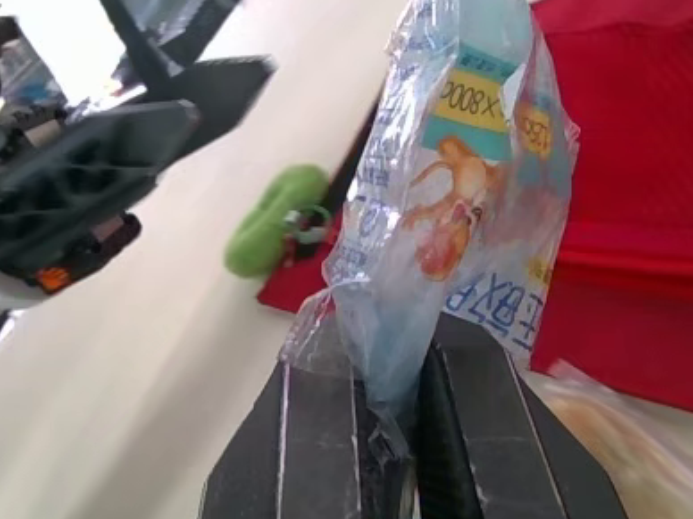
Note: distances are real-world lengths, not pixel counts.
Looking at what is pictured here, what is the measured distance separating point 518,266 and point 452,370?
0.035m

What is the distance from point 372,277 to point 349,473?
0.021 metres

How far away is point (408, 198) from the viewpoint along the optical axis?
76mm

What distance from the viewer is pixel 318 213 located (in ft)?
1.231

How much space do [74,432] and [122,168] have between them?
0.276 m

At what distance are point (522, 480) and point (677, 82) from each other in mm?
229

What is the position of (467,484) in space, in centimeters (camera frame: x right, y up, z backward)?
(1.1, -2.0, -6.2)

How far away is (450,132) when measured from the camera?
8.0 centimetres

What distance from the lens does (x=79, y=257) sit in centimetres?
25.2

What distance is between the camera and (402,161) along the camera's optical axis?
0.254ft

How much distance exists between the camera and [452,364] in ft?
0.243

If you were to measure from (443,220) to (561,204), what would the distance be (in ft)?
0.134

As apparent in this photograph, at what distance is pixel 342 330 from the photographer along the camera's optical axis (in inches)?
2.94

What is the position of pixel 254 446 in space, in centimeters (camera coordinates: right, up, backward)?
(-0.9, -1.8, -6.4)

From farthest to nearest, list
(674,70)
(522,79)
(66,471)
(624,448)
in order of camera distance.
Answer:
(66,471) → (674,70) → (624,448) → (522,79)

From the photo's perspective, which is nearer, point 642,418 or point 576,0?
point 642,418

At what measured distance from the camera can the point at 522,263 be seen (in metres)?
0.104

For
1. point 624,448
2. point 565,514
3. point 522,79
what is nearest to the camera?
point 565,514

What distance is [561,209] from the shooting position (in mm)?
111

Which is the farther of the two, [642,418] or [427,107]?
[642,418]

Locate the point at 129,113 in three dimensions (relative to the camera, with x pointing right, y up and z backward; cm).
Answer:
(-6.5, 4.4, -20.7)

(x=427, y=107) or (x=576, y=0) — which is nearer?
(x=427, y=107)

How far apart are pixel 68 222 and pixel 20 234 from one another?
0.064 feet
